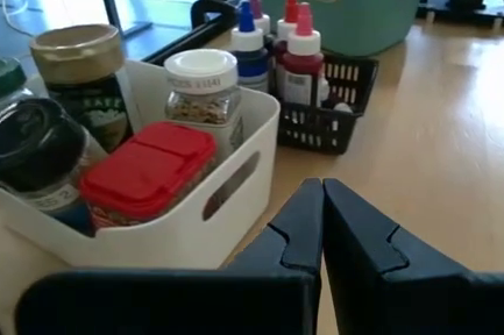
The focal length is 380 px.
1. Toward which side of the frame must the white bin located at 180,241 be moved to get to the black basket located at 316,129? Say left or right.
right
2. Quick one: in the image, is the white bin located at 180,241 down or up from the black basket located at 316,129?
down
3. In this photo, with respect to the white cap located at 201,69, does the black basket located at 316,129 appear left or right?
right
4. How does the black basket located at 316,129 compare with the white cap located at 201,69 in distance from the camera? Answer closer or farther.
farther
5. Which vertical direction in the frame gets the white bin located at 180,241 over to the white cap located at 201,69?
up
